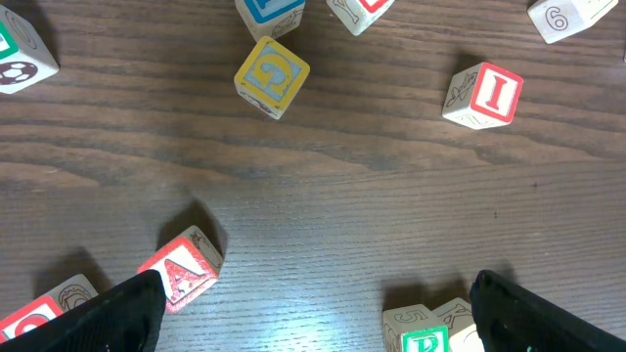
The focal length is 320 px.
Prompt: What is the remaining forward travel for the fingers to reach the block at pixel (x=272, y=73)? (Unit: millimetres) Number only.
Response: 102

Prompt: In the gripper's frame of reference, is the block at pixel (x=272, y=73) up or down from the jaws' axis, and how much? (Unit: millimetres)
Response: 47 up

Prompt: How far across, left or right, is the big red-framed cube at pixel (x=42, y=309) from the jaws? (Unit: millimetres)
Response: 130 left

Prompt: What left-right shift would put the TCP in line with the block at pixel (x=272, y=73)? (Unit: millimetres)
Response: 22 left

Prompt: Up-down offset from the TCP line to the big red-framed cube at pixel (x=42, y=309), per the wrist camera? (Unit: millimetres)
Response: 52 down

